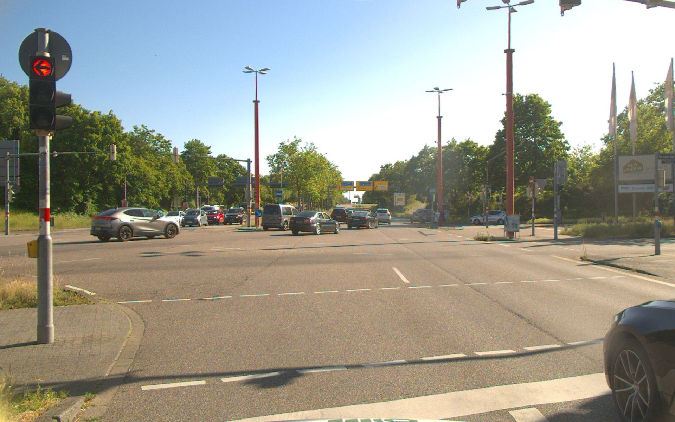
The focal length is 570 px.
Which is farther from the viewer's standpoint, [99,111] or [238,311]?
[99,111]

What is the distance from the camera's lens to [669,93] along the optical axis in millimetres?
34156

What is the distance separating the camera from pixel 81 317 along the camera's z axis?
8475 millimetres

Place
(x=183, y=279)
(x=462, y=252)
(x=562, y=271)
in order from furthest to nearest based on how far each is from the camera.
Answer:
(x=462, y=252), (x=562, y=271), (x=183, y=279)

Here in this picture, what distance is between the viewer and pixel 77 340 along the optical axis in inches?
266

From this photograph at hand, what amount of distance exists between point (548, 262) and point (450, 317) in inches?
394

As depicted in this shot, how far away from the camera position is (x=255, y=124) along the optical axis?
47792 mm

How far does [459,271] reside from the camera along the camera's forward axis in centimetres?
1465

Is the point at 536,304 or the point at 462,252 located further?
the point at 462,252

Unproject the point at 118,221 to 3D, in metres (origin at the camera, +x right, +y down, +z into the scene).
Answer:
(-10.87, 0.65, 27.45)

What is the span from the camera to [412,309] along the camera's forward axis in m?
8.95

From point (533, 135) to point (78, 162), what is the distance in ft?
165

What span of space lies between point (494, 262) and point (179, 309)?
10.6m

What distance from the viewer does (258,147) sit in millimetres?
47896

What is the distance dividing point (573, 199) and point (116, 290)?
64.8 metres

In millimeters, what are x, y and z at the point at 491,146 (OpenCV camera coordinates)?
(17800, -7006, 68018)

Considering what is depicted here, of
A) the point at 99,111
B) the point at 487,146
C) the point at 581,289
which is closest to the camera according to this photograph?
the point at 581,289

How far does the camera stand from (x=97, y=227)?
26681 mm

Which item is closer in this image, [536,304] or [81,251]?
[536,304]

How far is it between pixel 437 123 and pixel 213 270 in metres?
43.5

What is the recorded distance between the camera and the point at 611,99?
115 feet

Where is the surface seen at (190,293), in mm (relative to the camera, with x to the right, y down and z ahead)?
(-2877, 1535, 10667)

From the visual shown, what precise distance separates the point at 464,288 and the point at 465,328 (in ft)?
13.5
